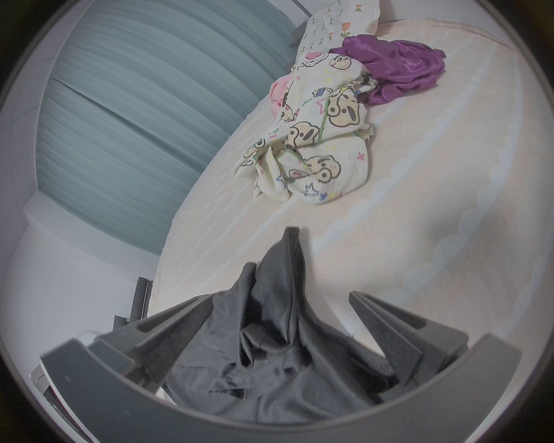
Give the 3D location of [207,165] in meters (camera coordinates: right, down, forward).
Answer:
(-0.697, -0.561, 1.372)

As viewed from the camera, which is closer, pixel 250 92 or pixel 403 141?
pixel 403 141

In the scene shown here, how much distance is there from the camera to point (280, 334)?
0.344 feet

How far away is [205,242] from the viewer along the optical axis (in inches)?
14.49

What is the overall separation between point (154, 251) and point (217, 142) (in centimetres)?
199.7

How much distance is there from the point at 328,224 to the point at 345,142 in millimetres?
87

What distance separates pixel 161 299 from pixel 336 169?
0.829m

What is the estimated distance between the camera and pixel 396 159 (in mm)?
119

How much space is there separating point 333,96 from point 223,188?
0.409 m

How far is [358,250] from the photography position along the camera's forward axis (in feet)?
0.381

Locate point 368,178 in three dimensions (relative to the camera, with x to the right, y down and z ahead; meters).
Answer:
(0.094, -0.044, 0.136)

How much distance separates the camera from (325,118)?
0.435 ft

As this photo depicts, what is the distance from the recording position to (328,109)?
0.126 m

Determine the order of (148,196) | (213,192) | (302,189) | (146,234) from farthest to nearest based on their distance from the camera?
(146,234) → (148,196) → (213,192) → (302,189)

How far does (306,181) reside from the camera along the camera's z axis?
18.8cm

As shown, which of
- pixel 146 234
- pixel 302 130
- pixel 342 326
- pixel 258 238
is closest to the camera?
pixel 342 326

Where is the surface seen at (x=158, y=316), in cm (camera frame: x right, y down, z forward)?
(-5.6, 4.5, 5.2)

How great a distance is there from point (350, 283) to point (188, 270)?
0.432 m

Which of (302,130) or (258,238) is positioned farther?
(258,238)

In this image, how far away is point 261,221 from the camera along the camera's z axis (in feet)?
0.749

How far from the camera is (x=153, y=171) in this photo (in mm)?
1231

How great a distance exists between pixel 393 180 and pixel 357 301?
11.1cm

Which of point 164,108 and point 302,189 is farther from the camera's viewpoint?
point 164,108
